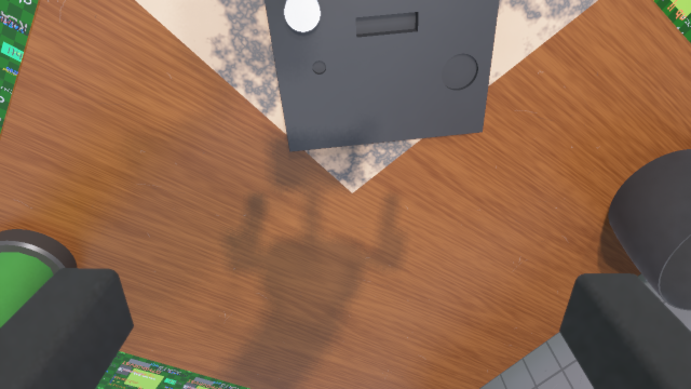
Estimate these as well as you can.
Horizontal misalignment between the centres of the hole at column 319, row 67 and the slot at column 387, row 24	6.2 centimeters
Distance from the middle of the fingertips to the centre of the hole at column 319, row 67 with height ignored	2.9 centimeters
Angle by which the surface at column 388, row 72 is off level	0 deg
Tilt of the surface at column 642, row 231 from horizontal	85 deg
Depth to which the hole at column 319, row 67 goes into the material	0.4 centimeters
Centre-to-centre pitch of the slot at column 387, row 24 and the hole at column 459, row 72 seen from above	7.4 centimeters
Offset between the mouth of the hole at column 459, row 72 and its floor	0.4 centimeters
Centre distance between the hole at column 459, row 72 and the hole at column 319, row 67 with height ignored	11.7 centimeters
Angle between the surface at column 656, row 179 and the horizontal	81 deg
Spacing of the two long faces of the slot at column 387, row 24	1.4 centimeters
